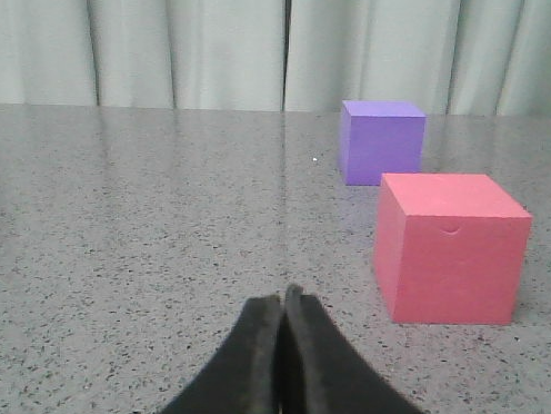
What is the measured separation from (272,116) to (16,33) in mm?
323

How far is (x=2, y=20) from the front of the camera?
2.197 ft

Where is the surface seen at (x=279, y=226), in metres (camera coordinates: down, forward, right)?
(0.014, 0.384, 0.003)

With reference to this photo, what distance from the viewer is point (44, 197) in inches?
16.78

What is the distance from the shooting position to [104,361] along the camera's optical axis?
0.812 ft

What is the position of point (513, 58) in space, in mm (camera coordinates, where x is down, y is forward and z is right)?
(-185, 680, 297)

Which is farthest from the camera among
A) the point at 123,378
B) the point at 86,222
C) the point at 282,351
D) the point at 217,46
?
the point at 217,46

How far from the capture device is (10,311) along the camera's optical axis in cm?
28.3

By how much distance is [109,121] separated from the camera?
64.5 centimetres

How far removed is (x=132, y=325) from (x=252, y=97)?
0.480 m

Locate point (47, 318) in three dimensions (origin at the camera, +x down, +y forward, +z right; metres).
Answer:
(0.056, 0.277, -0.115)

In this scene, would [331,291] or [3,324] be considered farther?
[331,291]

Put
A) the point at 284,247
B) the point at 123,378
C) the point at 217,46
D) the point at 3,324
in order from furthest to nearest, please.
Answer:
the point at 217,46 > the point at 284,247 > the point at 3,324 > the point at 123,378

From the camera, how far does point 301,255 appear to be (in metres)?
0.344

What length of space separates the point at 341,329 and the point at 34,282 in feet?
0.568

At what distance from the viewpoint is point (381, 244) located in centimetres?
30.9

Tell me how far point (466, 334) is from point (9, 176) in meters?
0.388

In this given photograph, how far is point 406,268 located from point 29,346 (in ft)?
0.596

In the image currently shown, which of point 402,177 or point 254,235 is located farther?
point 254,235

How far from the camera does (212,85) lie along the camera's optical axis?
70.3 centimetres

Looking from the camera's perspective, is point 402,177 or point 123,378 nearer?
point 123,378

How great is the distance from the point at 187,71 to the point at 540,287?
516 mm

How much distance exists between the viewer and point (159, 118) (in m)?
0.662
